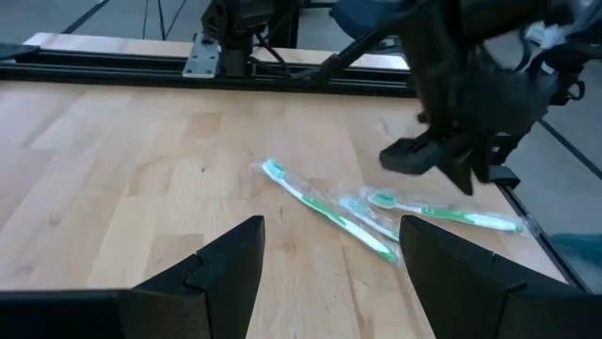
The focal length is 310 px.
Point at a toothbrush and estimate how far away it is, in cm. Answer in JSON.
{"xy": [386, 201], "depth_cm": 36.7}
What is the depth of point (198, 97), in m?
0.480
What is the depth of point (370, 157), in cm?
42.1
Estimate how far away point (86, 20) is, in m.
2.630
